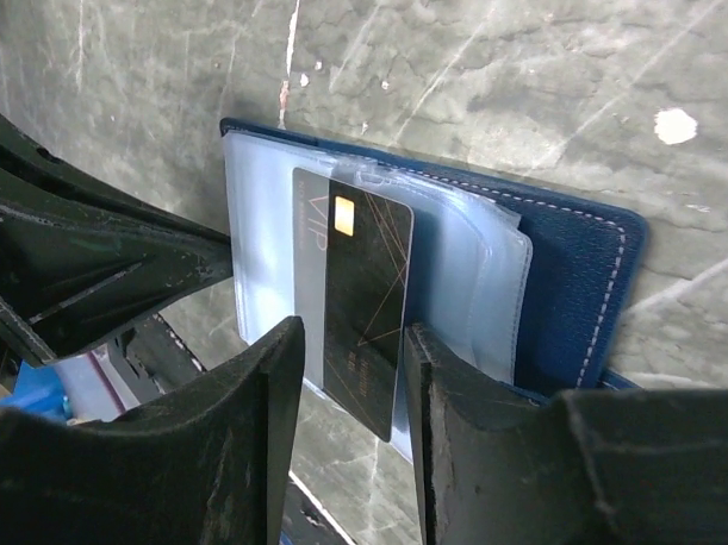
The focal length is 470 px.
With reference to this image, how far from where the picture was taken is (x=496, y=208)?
0.118m

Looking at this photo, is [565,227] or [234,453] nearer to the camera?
[234,453]

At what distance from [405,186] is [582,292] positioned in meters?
0.054

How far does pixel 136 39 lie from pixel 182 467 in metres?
0.240

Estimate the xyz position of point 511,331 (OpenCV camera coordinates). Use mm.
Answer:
(39, 16, 124)

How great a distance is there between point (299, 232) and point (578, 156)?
0.094 m

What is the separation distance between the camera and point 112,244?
17.6 centimetres

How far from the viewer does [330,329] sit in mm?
166

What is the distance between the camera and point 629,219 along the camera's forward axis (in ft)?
0.331

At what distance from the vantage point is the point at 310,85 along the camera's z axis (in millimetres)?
157

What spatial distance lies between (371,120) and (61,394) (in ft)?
2.361

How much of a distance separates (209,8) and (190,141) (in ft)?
0.202

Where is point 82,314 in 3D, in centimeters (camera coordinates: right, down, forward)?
(-11.0, 1.7, 18.5)

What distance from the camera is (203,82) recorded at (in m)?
0.200

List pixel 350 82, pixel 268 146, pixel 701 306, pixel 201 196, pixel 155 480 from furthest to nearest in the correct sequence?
1. pixel 201 196
2. pixel 268 146
3. pixel 350 82
4. pixel 701 306
5. pixel 155 480

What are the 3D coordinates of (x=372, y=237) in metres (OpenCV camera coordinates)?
(0.002, -0.010, 0.138)

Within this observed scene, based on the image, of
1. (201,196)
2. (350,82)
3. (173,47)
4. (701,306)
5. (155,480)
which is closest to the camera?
(155,480)

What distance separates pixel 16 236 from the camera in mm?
160

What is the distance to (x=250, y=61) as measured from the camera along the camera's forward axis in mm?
174

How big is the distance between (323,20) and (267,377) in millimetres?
111

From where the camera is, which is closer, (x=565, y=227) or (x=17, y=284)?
(x=565, y=227)

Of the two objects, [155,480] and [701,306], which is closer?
[155,480]

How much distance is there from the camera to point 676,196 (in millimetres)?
95
